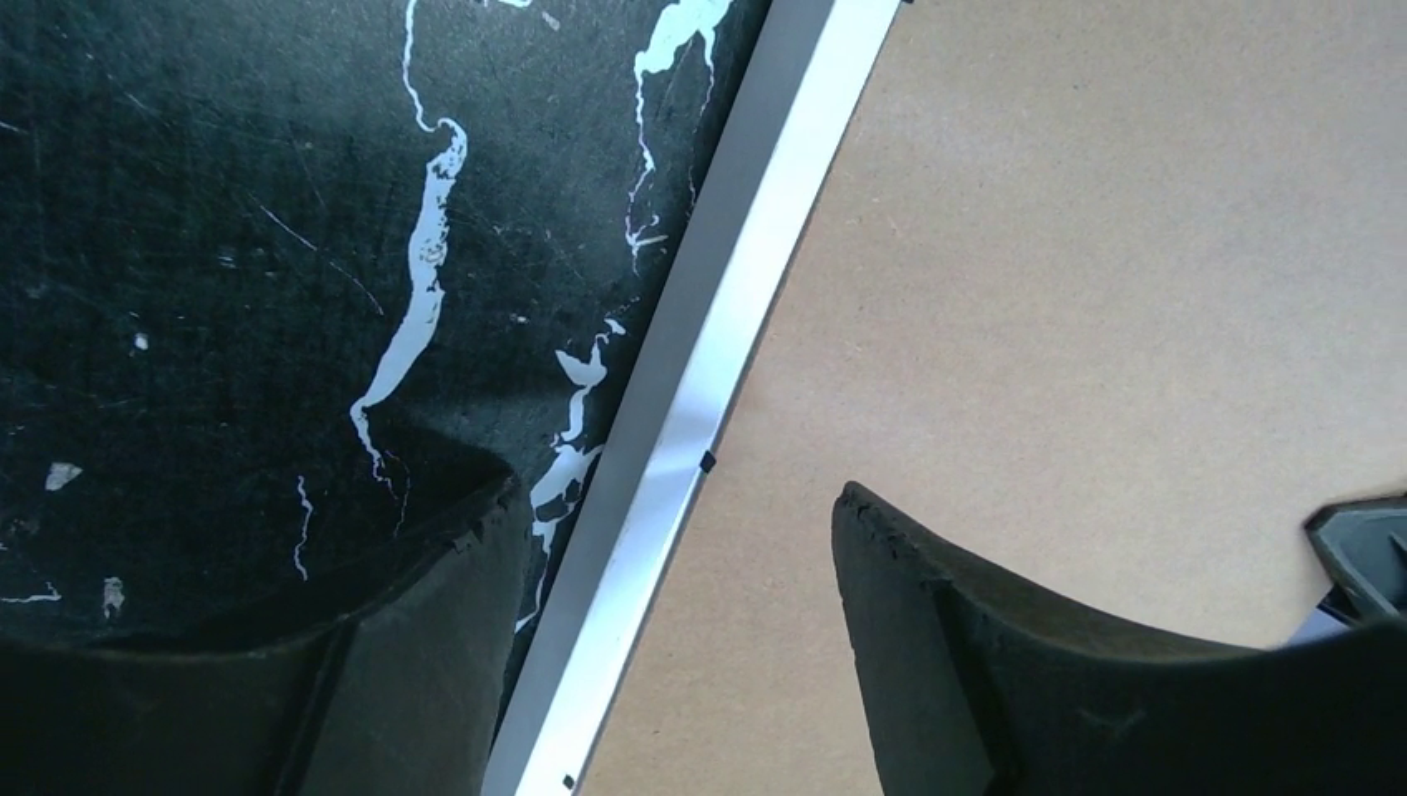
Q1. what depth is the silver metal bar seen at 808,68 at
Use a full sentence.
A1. The range from the camera to the silver metal bar seen at 808,68 is 4.8 inches.

